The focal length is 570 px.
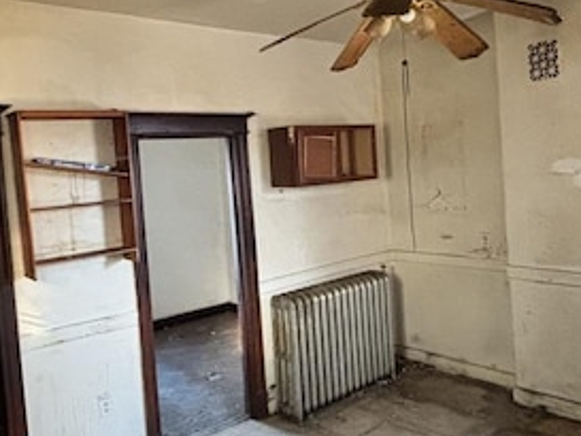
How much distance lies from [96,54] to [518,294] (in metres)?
2.98

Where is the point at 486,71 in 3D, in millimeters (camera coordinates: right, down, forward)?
(1332, -1017, 3950)

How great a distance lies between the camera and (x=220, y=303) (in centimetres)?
664

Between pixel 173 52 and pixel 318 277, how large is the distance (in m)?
1.88

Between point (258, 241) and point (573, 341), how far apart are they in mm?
2029

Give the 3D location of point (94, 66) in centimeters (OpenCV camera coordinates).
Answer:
(-108, -83, 306)

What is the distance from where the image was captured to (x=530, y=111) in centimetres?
354

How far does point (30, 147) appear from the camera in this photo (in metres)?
2.83

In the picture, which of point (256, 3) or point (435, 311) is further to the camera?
point (435, 311)

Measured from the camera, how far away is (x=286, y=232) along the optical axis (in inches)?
158

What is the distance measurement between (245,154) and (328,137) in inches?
24.8

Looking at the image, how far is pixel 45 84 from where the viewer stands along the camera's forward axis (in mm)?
2894

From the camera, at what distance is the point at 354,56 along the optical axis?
244cm

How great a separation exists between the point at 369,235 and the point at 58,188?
247 centimetres

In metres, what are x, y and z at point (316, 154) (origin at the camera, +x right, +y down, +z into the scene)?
(0.16, -0.44, 3.90)

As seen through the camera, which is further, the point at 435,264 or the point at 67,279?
the point at 435,264

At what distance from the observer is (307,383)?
3.85 m

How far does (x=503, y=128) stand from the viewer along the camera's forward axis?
12.1 ft

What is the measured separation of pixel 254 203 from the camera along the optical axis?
12.5ft

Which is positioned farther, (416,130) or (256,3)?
(416,130)

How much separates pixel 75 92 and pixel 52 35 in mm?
312
